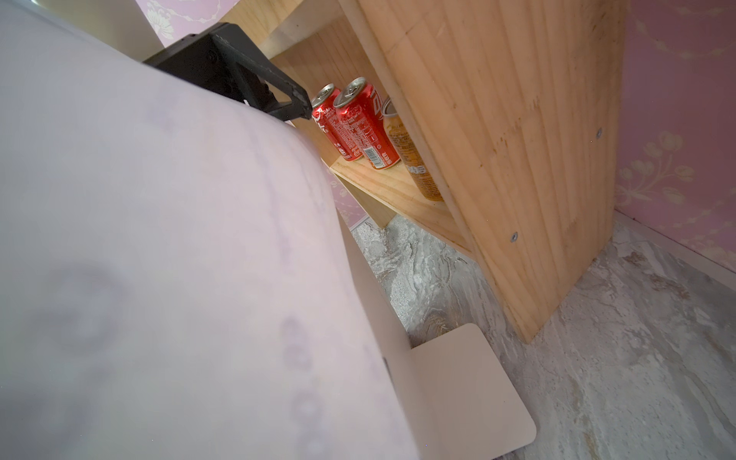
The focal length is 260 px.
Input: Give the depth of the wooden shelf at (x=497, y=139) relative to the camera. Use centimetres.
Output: About 18.0 cm.
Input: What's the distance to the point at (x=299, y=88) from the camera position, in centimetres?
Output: About 16.5 cm.
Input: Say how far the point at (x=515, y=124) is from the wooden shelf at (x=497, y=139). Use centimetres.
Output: About 2.0 cm.
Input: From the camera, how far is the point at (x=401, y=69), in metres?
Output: About 0.128 m.
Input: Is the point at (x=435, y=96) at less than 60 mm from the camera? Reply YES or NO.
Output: NO.
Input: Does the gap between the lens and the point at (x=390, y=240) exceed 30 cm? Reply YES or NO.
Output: YES.
